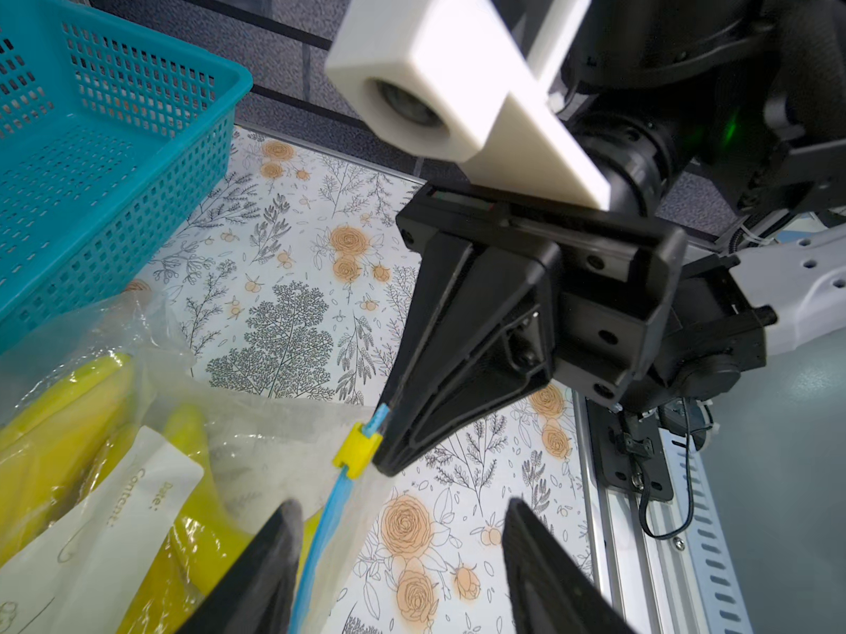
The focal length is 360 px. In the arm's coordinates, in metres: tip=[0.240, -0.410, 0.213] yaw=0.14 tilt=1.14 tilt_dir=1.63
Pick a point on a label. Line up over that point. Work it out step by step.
Label: at (65, 586)
Going straight down, the gripper lands at: (348, 576)
Gap right in the picture ≈ -0.129 m
Gap up in the picture ≈ -0.010 m
Picture right, in the arm's axes = (cos(yaw), sin(yaw)) = (cos(0.14), sin(0.14)) = (0.990, 0.140)
Picture up, in the arm's axes = (-sin(yaw), cos(yaw)) = (-0.140, 0.990)
Move = gap right * picture right + gap up * picture up = -0.129 * (0.990, 0.140) + (-0.010) * (-0.140, 0.990) = (-0.126, -0.028) m
Target = tip + move = (0.240, -0.410) + (-0.126, -0.028) = (0.114, -0.438) m
Distance to move = sqrt((-0.126)^2 + (-0.028)^2) = 0.129 m
Lined up before the move (within 0.02 m)? 0.129 >= 0.02, so no
